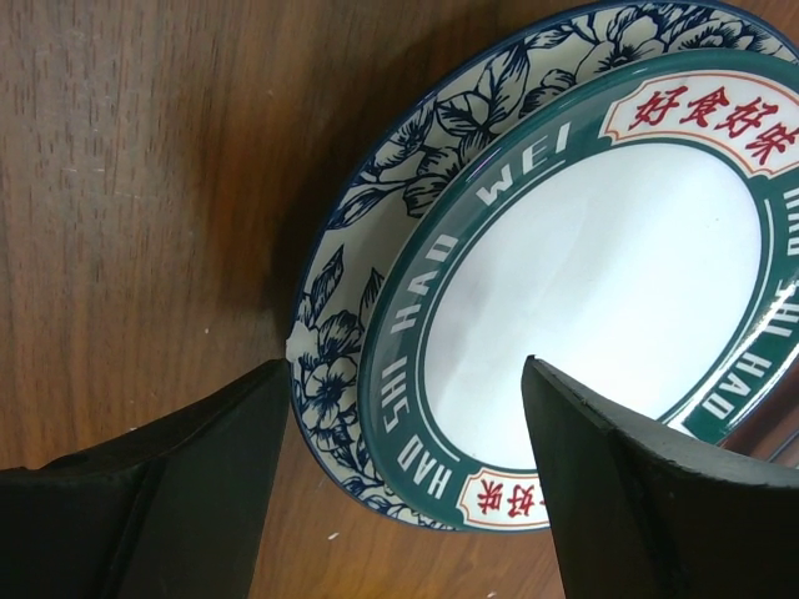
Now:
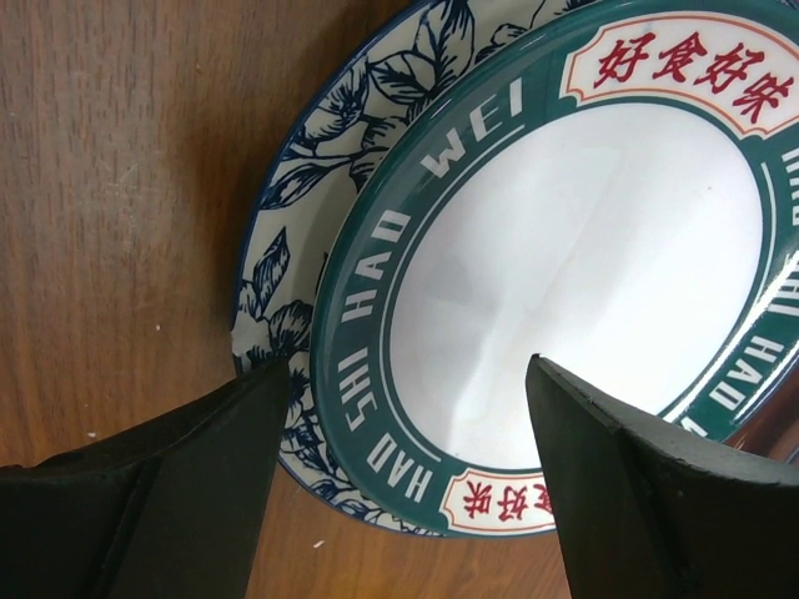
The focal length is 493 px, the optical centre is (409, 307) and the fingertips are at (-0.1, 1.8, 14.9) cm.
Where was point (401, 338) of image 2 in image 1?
[435, 347]
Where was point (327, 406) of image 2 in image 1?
[369, 409]
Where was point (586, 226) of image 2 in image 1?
[605, 249]
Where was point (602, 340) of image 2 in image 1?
[610, 351]
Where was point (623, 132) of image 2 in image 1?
[647, 167]
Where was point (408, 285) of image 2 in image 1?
[448, 300]
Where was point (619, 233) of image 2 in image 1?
[634, 257]
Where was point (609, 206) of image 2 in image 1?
[628, 232]
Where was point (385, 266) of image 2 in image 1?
[431, 283]
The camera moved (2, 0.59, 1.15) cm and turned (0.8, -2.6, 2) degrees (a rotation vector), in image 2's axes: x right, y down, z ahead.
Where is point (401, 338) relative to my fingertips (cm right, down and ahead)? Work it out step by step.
In image 1: (435, 347)
Lens distortion: small
Without the rotation = (435, 347) rotated by (-0.8, 2.6, -2) degrees = (459, 353)
Parallax in x = 459 − 401 = 58 px
Pixels from centre = 459 − 409 = 50 px
Depth = (focal length × move right − pixels from centre × move ahead) ÷ parallax = (493 × 2 − 50 × 1.15) ÷ 58 = (986 − 57.5) ÷ 58 = 928.5 ÷ 58 = 16.0 cm
Right of the camera = (x − centre x) × depth ÷ focal length = (401 − 409) × 16.0 ÷ 493 = -0.3 cm
Down from the camera = (y − centre y) × depth ÷ focal length = (338 − 307) × 16.0 ÷ 493 = 1.0 cm
From the fingertips = (right, down, depth) − fingertips = (-0.3, 1.0, 16.0) − (-0.1, 1.8, 14.9) = (-0.2, -0.8, 1.1) cm
Between the fingers? maybe
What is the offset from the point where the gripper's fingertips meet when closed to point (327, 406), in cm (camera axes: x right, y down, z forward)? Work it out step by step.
In image 1: (369, 409)
Lens distortion: small
Without the rotation = (369, 409) rotated by (-0.8, 2.6, -2) degrees = (395, 417)
Parallax in x = 395 − 327 = 68 px
Pixels from centre = 395 − 409 = -14 px
Depth = (focal length × move right − pixels from centre × move ahead) ÷ parallax = (493 × 2 − (-14) × 1.15) ÷ 68 = (986 − (-16.1)) ÷ 68 = 1002.1 ÷ 68 = 14.7 cm
Right of the camera = (x − centre x) × depth ÷ focal length = (327 − 409) × 14.7 ÷ 493 = -2.4 cm
Down from the camera = (y − centre y) × depth ÷ focal length = (406 − 307) × 14.7 ÷ 493 = 3.0 cm
From the fingertips = (right, down, depth) − fingertips = (-2.4, 3.0, 14.7) − (-0.1, 1.8, 14.9) = (-2.3, 1.2, -0.2) cm
Between the fingers? maybe
